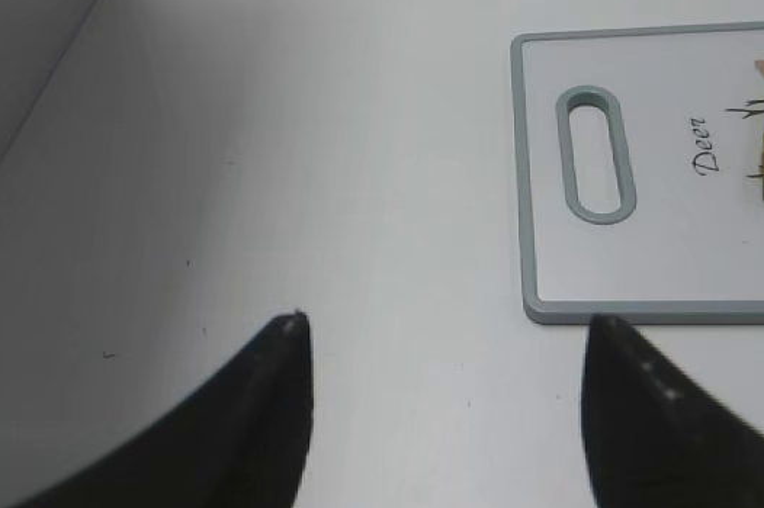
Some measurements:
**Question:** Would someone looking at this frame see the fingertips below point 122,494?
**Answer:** no

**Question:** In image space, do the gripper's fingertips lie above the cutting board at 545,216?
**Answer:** no

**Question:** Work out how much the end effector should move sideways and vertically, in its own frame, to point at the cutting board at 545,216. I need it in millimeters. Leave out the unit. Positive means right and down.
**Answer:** (61, 94)

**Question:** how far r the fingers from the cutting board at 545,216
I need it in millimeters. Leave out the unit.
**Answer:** 299

